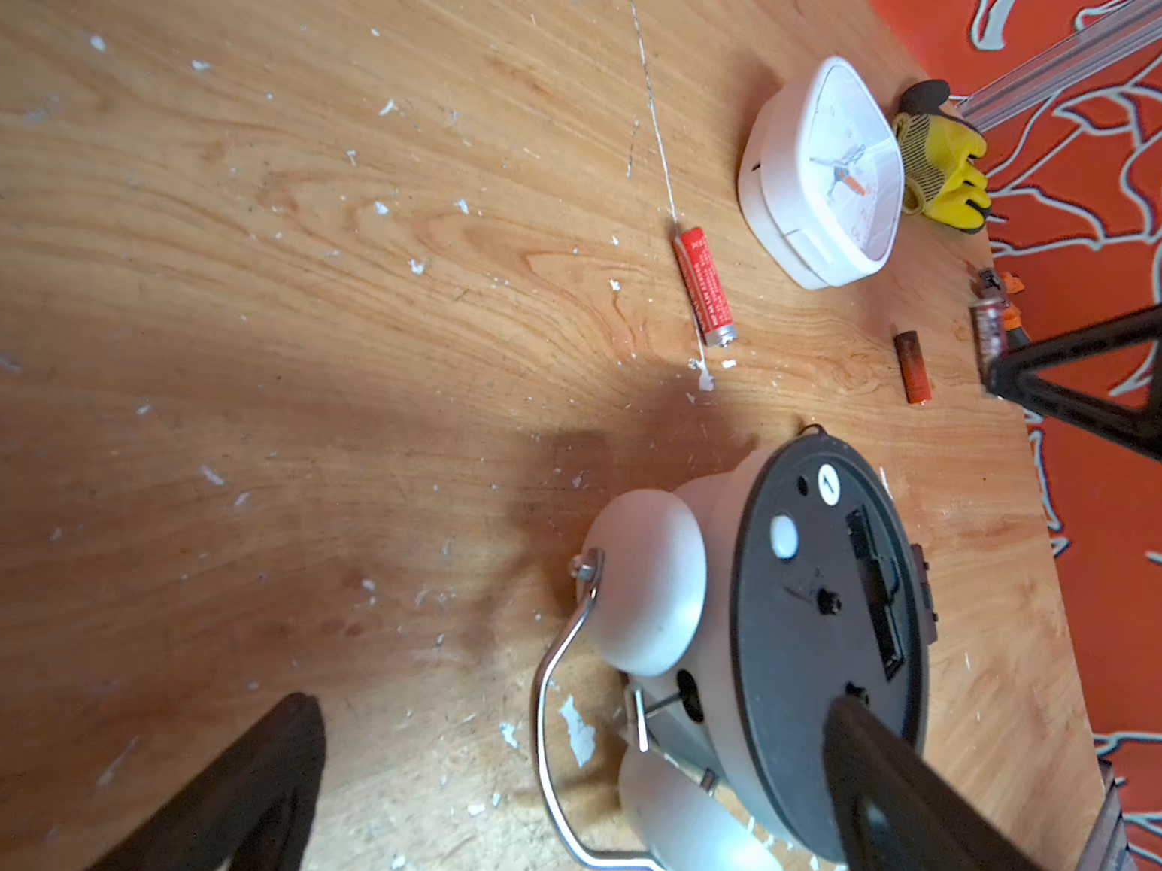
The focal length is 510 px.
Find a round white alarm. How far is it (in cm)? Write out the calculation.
Pixel: (820, 180)
Endpoints: (770, 99), (880, 267)
Apparent size = √((880 − 770)² + (267 − 99)²) = 201 px
Physical size ≈ 9.9 cm
Depth = focal length × physical size / apparent size = 510 × 9.9 / 201 = 25.1 cm
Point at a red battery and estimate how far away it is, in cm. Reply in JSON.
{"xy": [699, 271], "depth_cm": 21.9}
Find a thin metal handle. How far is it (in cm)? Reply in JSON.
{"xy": [604, 860], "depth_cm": 13.4}
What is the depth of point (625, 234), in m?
0.209
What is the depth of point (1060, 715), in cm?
45.2
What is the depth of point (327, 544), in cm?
12.4
